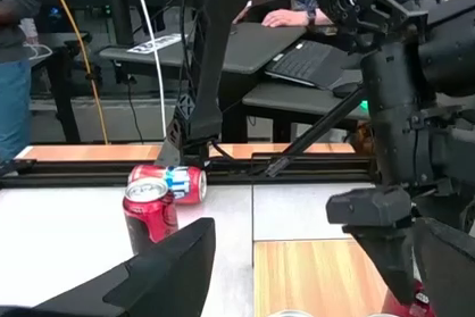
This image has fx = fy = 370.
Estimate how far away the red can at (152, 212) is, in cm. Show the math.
Actual span ~ 5.9 cm
Edge pixels: (126, 218), (174, 208)
Apparent span = sqrt((174 - 126)**2 + (218 - 208)**2) = 49 px
Distance = focal length * actual span / apparent span = 370 * 5.9 / 49 = 44.6 cm
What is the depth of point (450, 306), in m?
0.087
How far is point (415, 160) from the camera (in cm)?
28.5
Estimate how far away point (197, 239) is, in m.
0.089
